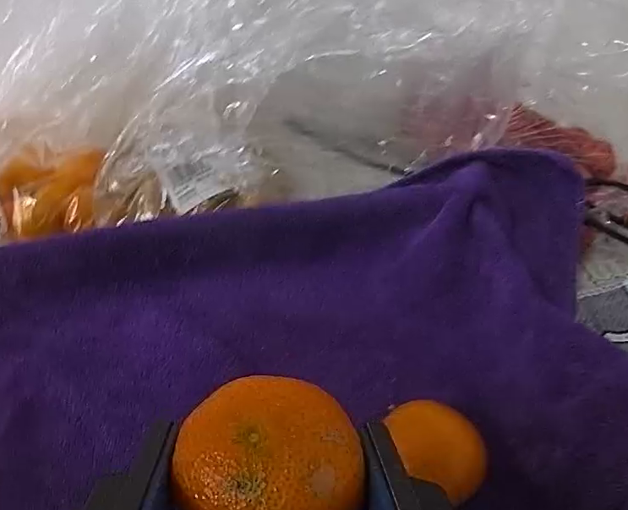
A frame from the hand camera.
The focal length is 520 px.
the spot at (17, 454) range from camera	7 in.
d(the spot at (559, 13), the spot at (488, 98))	6 in.
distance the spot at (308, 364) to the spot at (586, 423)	4 in.
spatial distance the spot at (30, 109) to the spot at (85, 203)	3 in.
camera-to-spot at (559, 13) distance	13 in.
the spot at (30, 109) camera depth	11 in.
